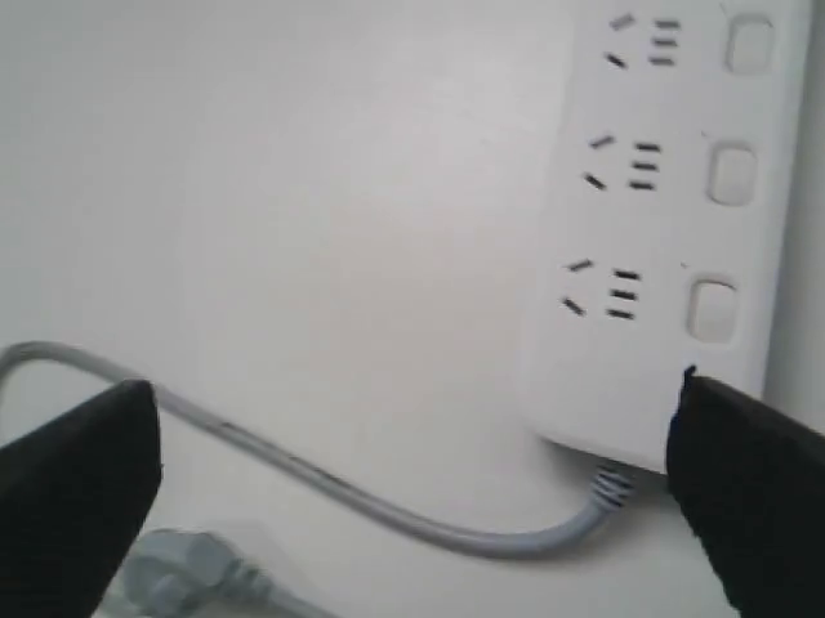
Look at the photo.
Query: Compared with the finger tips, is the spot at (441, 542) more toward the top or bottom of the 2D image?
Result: bottom
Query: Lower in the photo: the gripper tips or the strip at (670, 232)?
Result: the gripper tips
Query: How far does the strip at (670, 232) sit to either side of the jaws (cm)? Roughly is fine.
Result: 8 to the right
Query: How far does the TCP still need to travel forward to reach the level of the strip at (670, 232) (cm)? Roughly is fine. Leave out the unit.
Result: 9
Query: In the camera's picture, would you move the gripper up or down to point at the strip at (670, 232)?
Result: up
